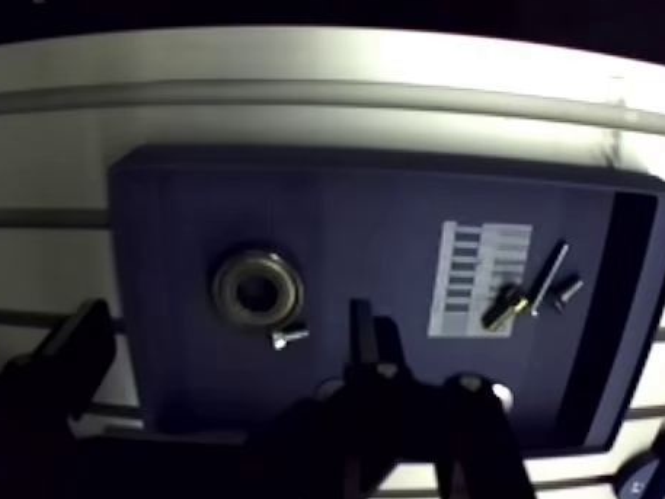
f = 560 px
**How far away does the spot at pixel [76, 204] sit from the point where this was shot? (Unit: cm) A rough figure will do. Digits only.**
21

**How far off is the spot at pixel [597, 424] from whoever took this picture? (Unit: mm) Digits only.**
220

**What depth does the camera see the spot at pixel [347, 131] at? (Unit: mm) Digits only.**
198

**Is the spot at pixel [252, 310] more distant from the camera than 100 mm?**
Yes.

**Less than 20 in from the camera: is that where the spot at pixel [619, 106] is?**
Yes.

